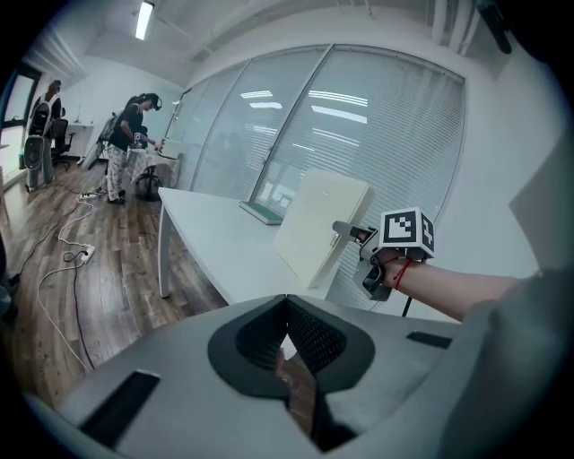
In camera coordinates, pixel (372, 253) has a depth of 221 millimetres.
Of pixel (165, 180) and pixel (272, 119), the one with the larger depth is pixel (165, 180).
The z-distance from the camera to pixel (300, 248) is 405 millimetres.
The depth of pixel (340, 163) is 679 millimetres.
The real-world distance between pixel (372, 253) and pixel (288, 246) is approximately 268 millimetres.
